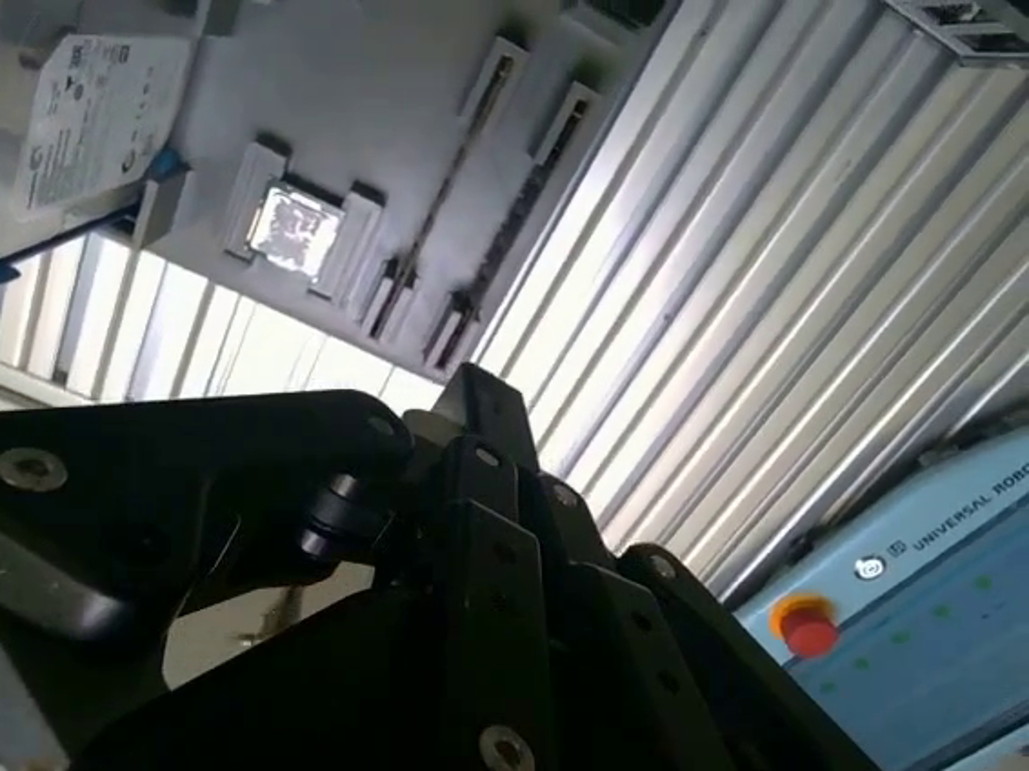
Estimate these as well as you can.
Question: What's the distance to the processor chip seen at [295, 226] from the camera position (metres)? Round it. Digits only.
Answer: 0.33

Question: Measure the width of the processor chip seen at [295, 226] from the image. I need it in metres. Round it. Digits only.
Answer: 0.04

